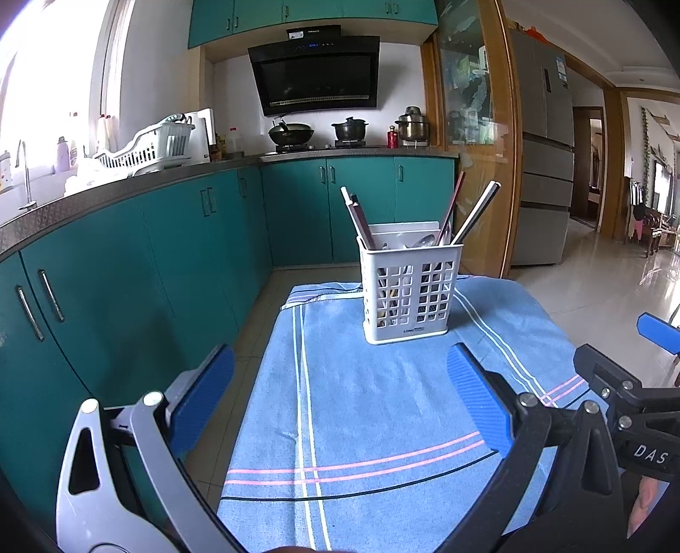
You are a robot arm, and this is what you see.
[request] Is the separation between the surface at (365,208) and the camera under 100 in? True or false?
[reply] True.
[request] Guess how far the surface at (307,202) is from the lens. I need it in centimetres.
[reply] The surface at (307,202) sits about 159.5 cm away.
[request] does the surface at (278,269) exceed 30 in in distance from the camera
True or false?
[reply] True.
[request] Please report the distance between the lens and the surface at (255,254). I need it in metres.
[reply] Approximately 1.414 m.
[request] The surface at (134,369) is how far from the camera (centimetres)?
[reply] Maybe 43.3 cm.
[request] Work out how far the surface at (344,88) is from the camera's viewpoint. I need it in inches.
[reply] Around 62.9 in.
